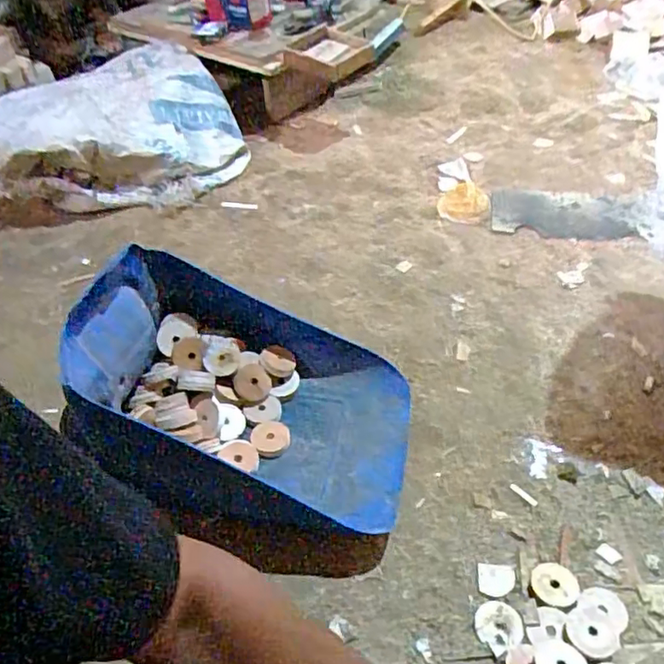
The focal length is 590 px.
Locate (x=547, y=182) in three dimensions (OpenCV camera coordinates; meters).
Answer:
(0.467, -0.325, 1.287)

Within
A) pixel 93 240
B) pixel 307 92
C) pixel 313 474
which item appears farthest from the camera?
pixel 307 92

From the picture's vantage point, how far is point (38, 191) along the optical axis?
1.103 metres

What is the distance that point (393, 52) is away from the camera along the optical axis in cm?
162.5

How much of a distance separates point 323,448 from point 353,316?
0.897 ft

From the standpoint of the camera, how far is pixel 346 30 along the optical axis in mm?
1331

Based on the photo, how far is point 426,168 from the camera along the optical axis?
51.38 inches

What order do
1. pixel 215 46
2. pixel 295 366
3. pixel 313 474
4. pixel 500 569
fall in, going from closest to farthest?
pixel 500 569 → pixel 313 474 → pixel 295 366 → pixel 215 46

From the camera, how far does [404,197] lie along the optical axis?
4.062ft

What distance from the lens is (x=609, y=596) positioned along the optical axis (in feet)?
2.154

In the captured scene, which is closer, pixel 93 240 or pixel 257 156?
pixel 93 240

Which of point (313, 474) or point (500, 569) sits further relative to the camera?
point (313, 474)

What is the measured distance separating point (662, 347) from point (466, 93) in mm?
878

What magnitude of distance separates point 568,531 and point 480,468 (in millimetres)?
128

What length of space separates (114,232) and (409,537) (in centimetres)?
75.5

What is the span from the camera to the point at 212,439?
0.760 m

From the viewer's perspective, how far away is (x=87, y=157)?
1.084 meters

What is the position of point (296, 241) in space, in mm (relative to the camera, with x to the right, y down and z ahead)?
(-67, -170, 1118)

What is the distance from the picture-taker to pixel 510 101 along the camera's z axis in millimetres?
1514

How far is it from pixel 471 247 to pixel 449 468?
49.6 cm

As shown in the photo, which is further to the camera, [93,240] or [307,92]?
[307,92]

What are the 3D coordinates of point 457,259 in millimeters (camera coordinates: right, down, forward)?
(233, -134, 1105)

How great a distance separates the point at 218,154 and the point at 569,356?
2.573ft
